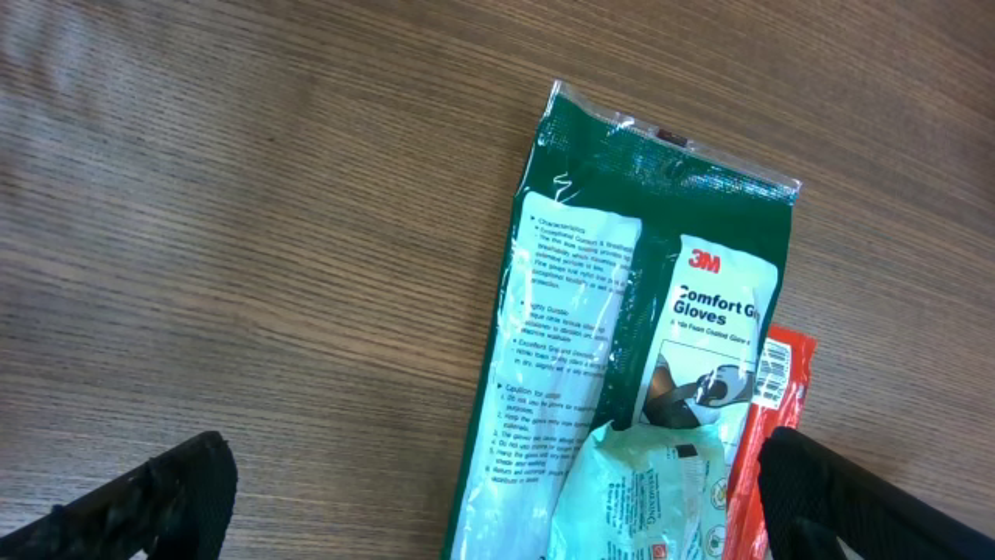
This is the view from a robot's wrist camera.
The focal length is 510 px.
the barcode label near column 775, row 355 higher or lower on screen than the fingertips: higher
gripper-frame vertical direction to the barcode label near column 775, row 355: down
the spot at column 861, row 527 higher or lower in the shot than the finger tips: lower
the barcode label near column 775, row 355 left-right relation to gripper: right
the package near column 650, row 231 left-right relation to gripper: right
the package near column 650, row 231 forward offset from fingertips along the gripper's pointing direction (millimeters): 129
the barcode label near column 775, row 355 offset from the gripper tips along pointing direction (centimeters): 12.8
